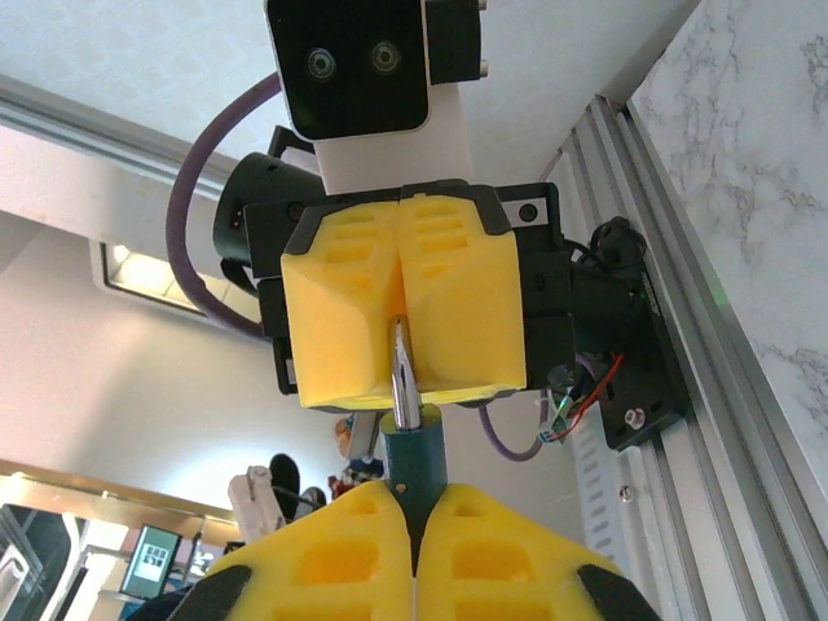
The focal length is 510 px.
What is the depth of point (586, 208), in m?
0.513
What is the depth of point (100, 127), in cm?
66.0
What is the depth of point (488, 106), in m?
0.602
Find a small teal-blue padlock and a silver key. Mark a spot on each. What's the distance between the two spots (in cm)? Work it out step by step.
Small teal-blue padlock: at (417, 456), depth ≈ 8.2 cm
Silver key: at (403, 369), depth ≈ 8.4 cm
Offset in the image plane ≈ 1.4 cm
Depth offset = 8.4 - 8.2 = 0.2 cm
Straight-line distance = sqrt(offset in the image plane^2 + depth offset^2) = sqrt(1.4^2 + 0.2^2) = 1.4 cm
